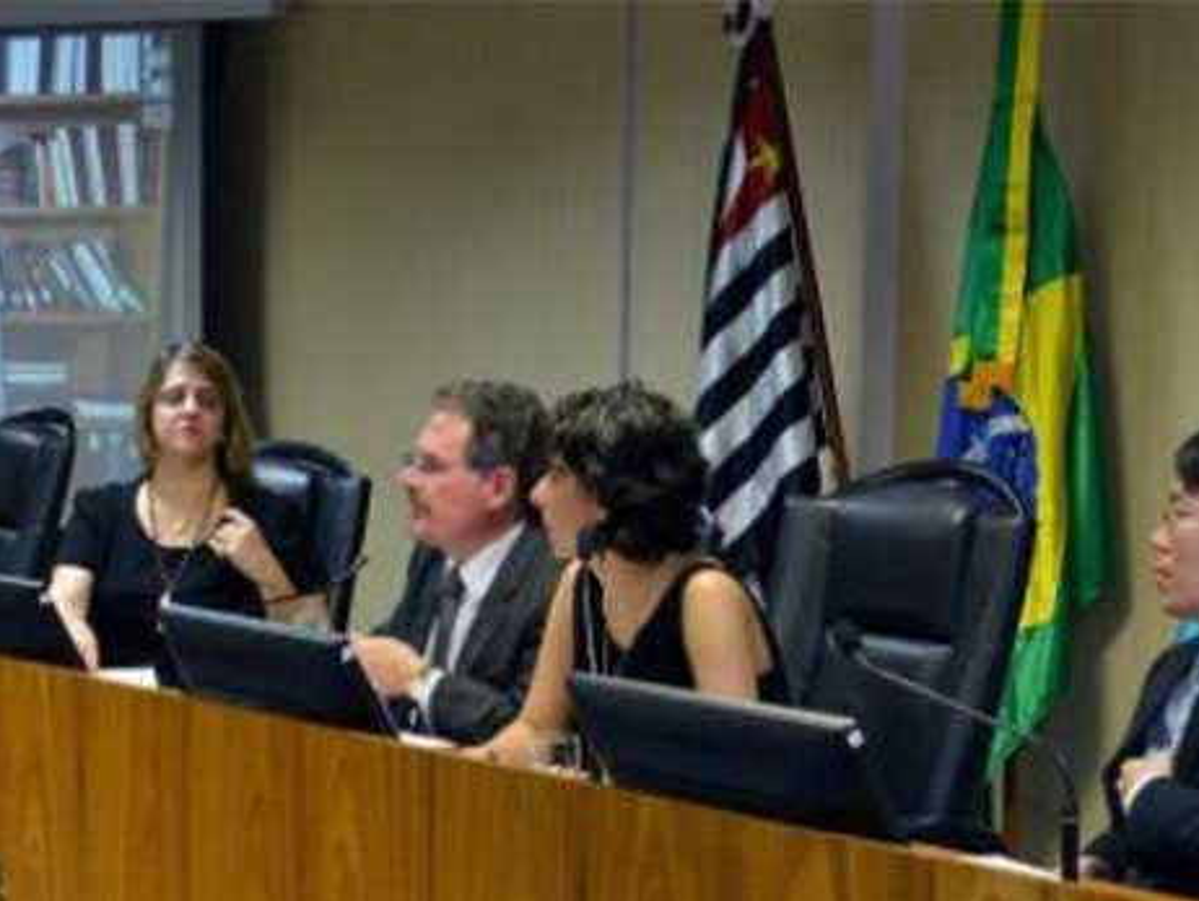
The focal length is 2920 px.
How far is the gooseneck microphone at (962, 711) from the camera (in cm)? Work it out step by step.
Opposite edges: (832, 626), (1081, 878)
True size across the line of sight ~ 27.0 cm
Size in the image = sqrt((1081 - 832)**2 + (878 - 626)**2) = 354 px
Distance = focal length * true size / size in the image = 2920 * 27.0 / 354 = 222.7 cm
